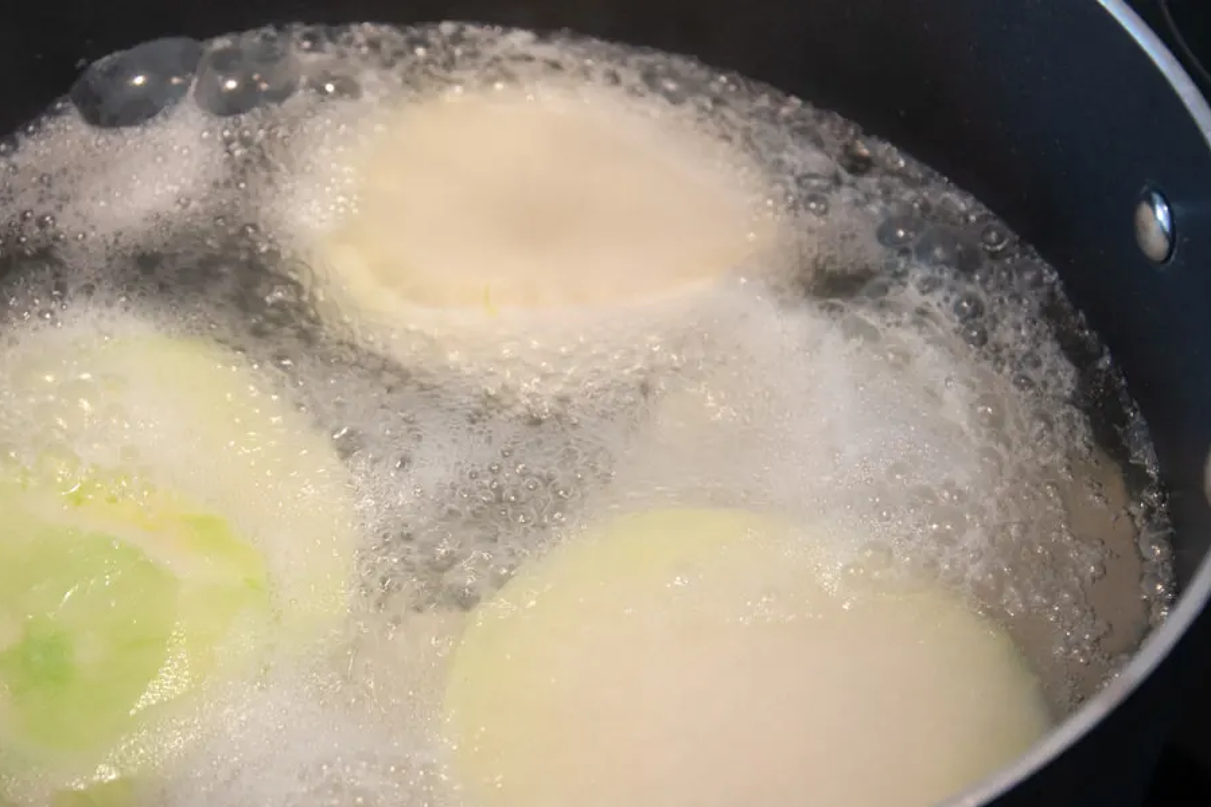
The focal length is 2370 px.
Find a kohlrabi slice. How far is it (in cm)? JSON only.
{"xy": [717, 704], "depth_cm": 33.6}
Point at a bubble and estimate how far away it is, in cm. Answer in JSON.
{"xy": [136, 82], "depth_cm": 43.2}
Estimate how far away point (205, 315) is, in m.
0.40
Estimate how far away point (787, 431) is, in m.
0.38
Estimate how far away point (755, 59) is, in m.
0.44
